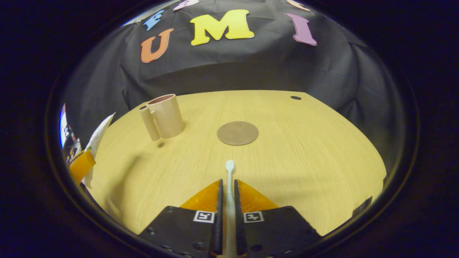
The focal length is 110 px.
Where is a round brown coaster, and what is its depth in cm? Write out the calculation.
Position in the image: (238, 133)
Edge pixels: (217, 133), (258, 133)
Span in pixels = 258 - 217 = 41 px
Actual span: about 9.7 cm
Depth = focal length * actual span / span in pixels = 110 * 9.7 / 41 = 26.0 cm
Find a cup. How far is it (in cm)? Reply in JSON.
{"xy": [161, 115], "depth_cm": 22.9}
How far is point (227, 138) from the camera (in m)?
0.249
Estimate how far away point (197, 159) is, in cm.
20.3
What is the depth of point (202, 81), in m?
0.582
